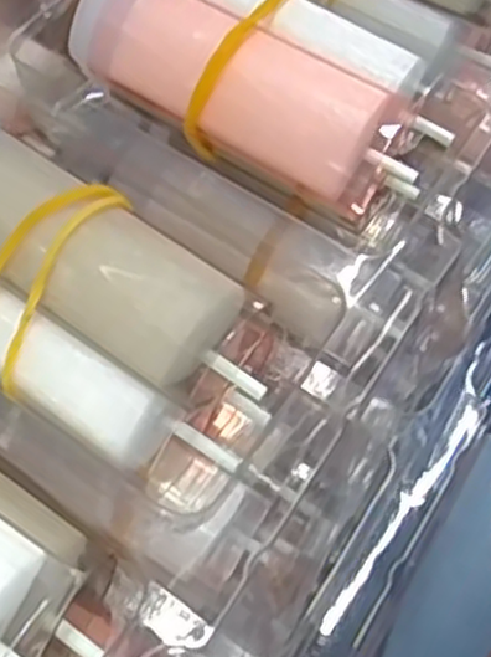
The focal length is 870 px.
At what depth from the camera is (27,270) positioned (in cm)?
13.1

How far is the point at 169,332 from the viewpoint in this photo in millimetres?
124

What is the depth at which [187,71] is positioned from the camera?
15.5 centimetres

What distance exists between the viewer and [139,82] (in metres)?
0.16

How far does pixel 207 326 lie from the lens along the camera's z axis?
12.5 cm
